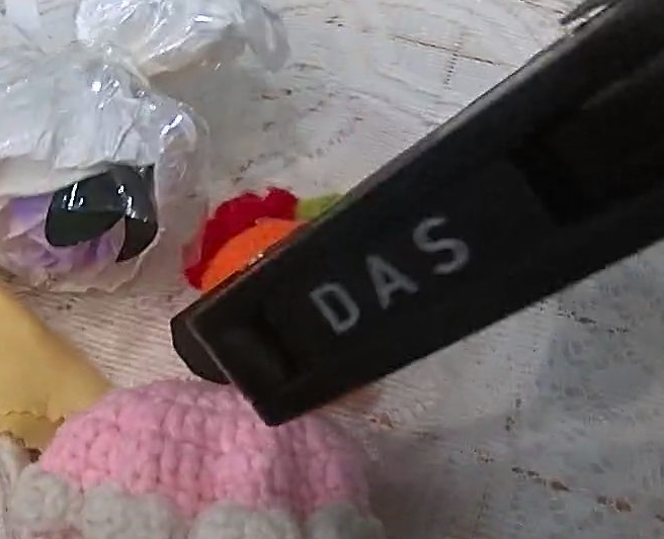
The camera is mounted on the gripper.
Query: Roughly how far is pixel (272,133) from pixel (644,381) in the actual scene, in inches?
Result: 5.2 inches
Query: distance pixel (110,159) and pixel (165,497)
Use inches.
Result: 3.1 inches
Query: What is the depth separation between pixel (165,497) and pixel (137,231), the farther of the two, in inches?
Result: 1.9 inches
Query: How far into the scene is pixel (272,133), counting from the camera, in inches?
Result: 9.2 inches
